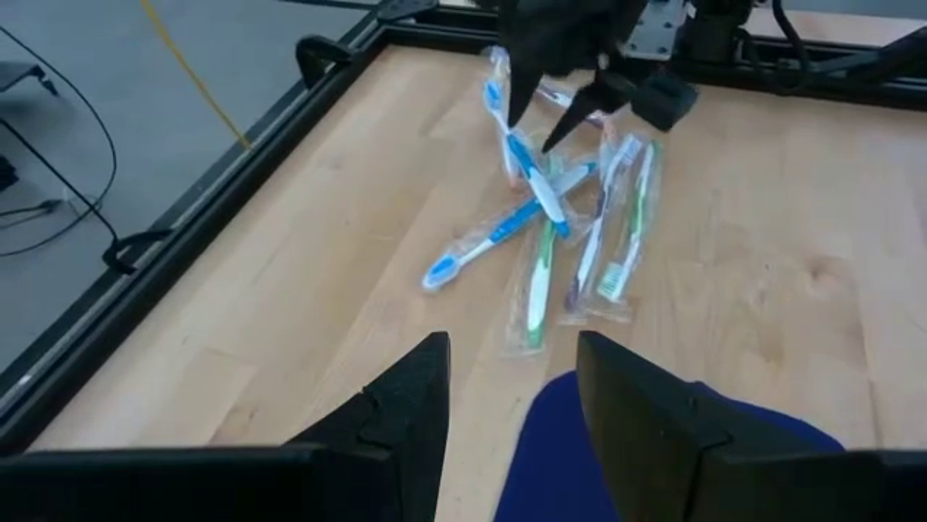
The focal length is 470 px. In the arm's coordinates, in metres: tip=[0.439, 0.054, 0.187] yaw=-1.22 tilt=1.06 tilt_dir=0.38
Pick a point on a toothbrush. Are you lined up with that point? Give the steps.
Toothbrush: at (449, 266)
Spot straight below the gripper: below the picture
Offset right in the picture ≈ -0.032 m
Offset up in the picture ≈ 0.174 m
Picture right, in the arm's axes = (cos(yaw), sin(yaw)) = (cos(-1.22), sin(-1.22)) = (0.344, -0.939)
Picture up, in the arm's axes = (-sin(yaw), cos(yaw)) = (0.939, 0.344)
Move = offset right × picture right + offset up × picture up = -0.032 × (0.344, -0.939) + 0.174 × (0.939, 0.344) = (0.152, 0.090) m
Target = tip + move = (0.439, 0.054) + (0.152, 0.090) = (0.591, 0.144) m
Distance to move = √(0.152² + 0.090²) = 0.177 m
Lined up (within 0.02 m)? 0.177 ≥ 0.02, so no
